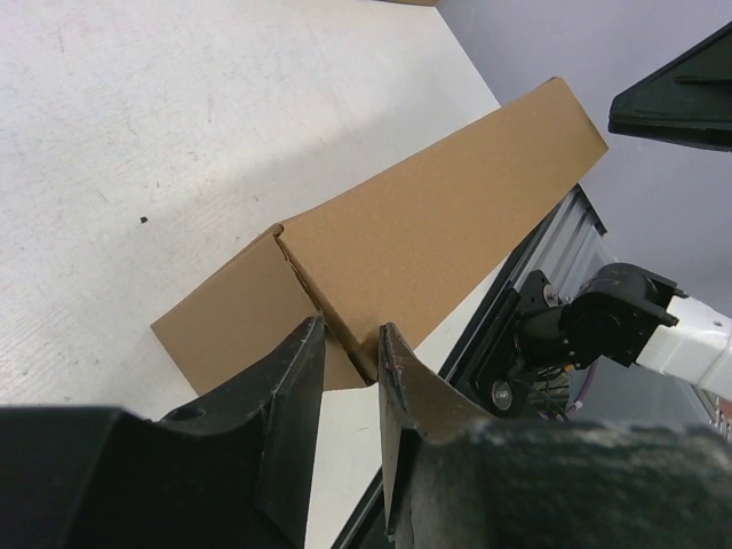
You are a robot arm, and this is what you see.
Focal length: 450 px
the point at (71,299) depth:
10.1 in
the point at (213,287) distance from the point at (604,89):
23.7 in
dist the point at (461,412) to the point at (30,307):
10.2 in
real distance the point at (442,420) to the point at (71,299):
10.2 in
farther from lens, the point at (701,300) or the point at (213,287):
the point at (701,300)
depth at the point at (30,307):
9.6 in
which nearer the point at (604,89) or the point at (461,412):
the point at (461,412)
